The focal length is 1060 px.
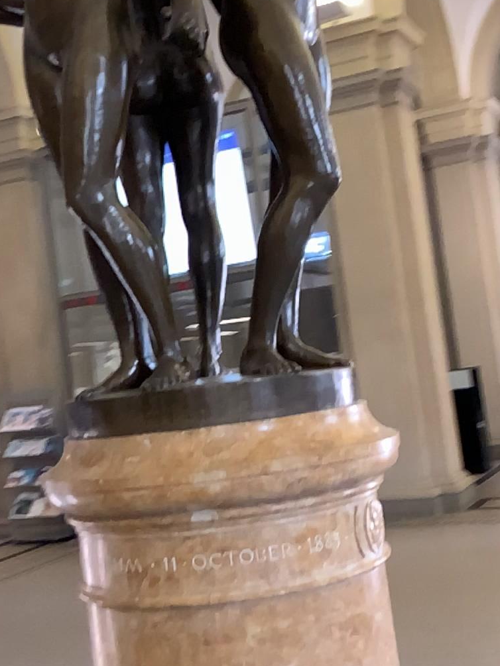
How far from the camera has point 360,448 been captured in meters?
1.45

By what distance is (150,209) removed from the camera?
1.63 meters

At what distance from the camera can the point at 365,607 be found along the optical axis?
147 centimetres

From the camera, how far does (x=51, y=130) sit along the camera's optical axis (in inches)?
57.7

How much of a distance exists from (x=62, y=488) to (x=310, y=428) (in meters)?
0.36

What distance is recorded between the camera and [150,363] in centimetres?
148

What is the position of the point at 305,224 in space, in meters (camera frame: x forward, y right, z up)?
(1.48, 0.08, 0.15)

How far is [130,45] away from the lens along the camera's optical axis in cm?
154

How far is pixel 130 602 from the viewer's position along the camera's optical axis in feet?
4.68

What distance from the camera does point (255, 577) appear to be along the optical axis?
1.39 m

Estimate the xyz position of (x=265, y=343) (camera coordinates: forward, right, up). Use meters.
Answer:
(1.52, 0.02, -0.02)

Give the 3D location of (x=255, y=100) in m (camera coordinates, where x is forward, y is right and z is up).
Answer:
(1.50, 0.01, 0.33)

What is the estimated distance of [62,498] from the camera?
149cm
